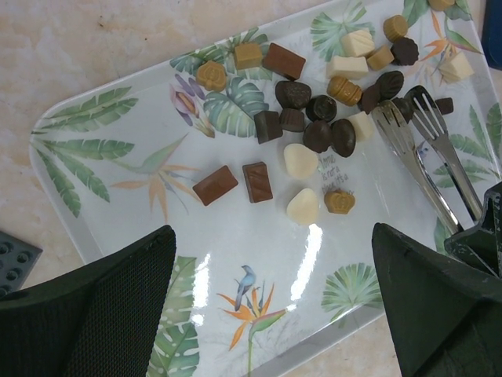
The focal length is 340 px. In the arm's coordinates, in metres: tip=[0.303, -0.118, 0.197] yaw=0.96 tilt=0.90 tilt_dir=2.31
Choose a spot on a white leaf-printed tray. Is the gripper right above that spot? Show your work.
White leaf-printed tray: at (131, 149)
Where the gripper would land: (224, 209)
Error right in the image ≈ -0.082 m
Error up in the image ≈ 0.054 m
Image right, in the arm's axes = (cos(yaw), sin(yaw)) = (cos(0.96), sin(0.96)) = (0.574, 0.819)
Image up, in the arm's axes = (-sin(yaw), cos(yaw)) = (-0.819, 0.574)
Move = error right × image right + error up × image up = -0.082 × (0.574, 0.819) + 0.054 × (-0.819, 0.574) = (-0.091, -0.036) m
New position = tip + move = (0.303, -0.118) + (-0.091, -0.036) = (0.212, -0.154) m
Distance to move = √((-0.091)² + (-0.036)²) = 0.098 m
Lined up (within 0.02 m)? 0.098 ≥ 0.02, so no
